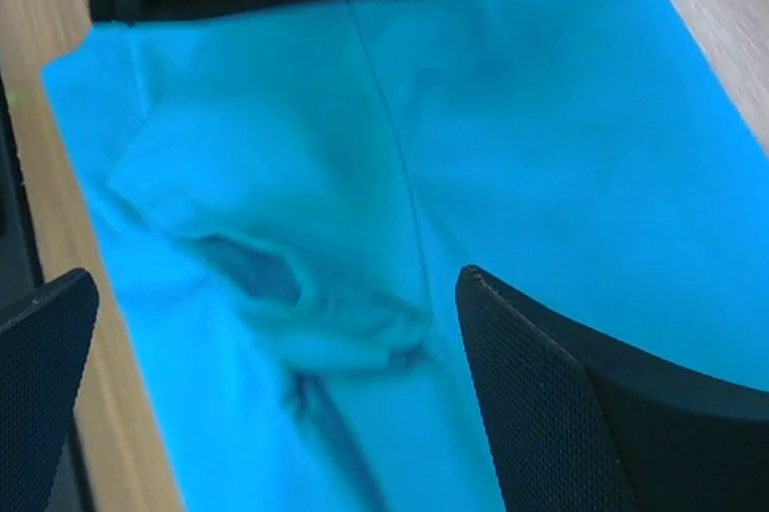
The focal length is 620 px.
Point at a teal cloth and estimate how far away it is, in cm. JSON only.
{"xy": [295, 171], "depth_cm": 23.9}
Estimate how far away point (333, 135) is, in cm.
23.3
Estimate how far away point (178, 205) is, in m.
0.26
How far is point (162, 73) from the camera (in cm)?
28.1
